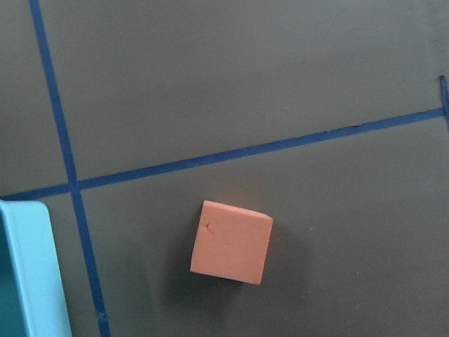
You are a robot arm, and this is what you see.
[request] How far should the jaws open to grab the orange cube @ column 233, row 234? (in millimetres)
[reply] ~63 mm
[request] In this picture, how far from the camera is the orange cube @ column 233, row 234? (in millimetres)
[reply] ~337 mm
